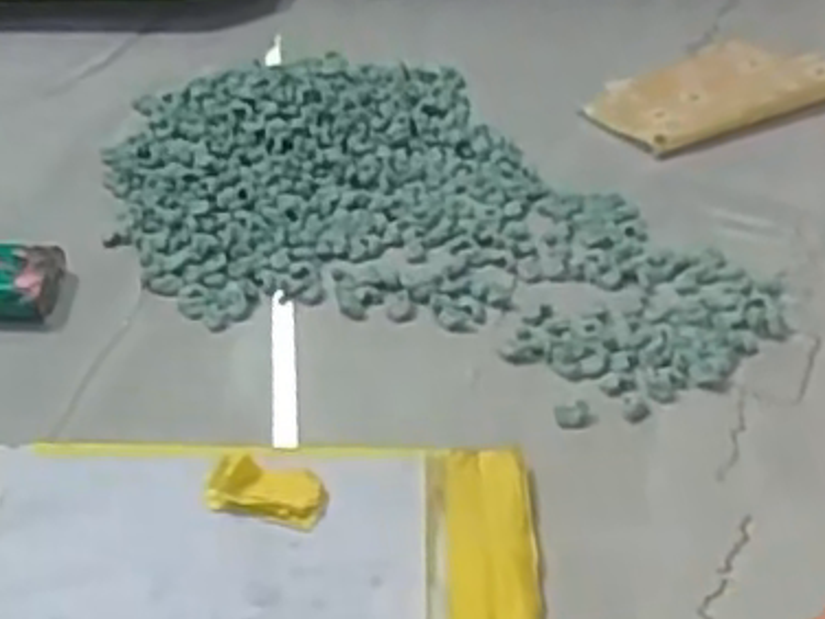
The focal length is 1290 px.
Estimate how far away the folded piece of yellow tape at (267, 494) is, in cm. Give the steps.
Edge pixels: (209, 476), (328, 502)
Real size ≈ 2.5 cm
Size in the image = √((328 - 209)² + (502 - 476)²) = 122 px
Depth = focal length · real size / size in the image = 1290 · 2.5 / 122 = 26.4 cm
